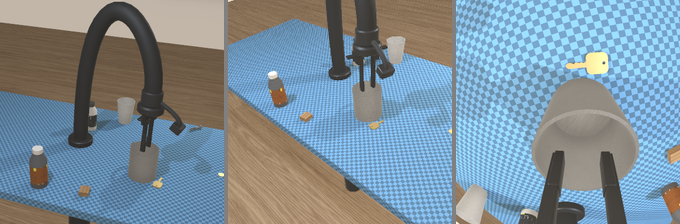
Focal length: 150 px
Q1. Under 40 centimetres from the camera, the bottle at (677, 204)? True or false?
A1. True

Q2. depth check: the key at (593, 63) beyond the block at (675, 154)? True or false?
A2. False

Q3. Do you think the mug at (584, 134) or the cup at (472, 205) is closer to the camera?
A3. The mug

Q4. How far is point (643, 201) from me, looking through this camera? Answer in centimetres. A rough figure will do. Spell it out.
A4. Thirty-one centimetres

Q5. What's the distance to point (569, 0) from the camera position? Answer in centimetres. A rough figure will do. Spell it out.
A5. Fourteen centimetres

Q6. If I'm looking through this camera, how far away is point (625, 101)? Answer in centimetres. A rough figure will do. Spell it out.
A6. Twenty centimetres

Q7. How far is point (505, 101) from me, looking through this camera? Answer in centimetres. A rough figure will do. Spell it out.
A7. Twenty-one centimetres

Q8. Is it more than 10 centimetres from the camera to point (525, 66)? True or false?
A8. True

